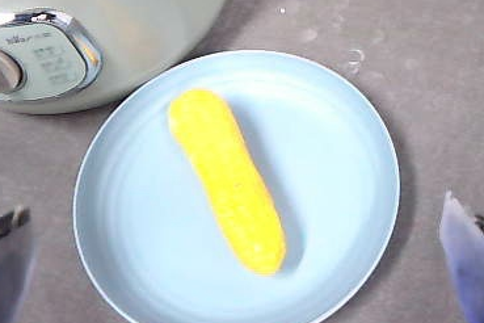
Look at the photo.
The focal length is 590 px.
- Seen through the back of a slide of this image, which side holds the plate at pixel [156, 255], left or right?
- Right.
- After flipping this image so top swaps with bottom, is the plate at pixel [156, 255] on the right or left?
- Left.
